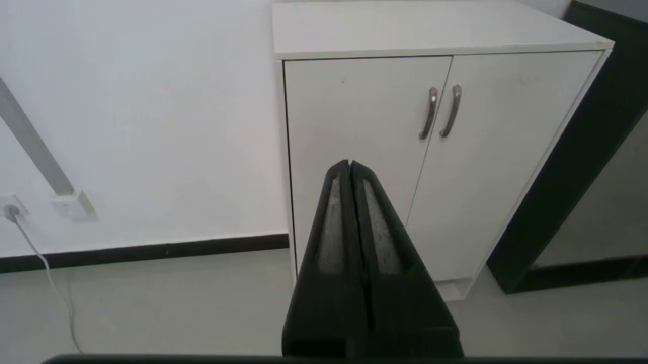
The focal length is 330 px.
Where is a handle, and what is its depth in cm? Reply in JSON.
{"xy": [456, 87], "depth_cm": 53.0}
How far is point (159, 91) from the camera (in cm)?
76.9
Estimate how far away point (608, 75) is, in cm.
69.0
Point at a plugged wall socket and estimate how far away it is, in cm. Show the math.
Pixel: (73, 206)
Opposite edges: (57, 211), (89, 203)
Apparent span = √((89 - 57)² + (211 - 203)²) = 33 px
Real span ≈ 8.8 cm
Distance from the camera = focal length × real span / apparent span = 330 × 8.8 / 33 = 88.0 cm
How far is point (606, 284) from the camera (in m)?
1.14
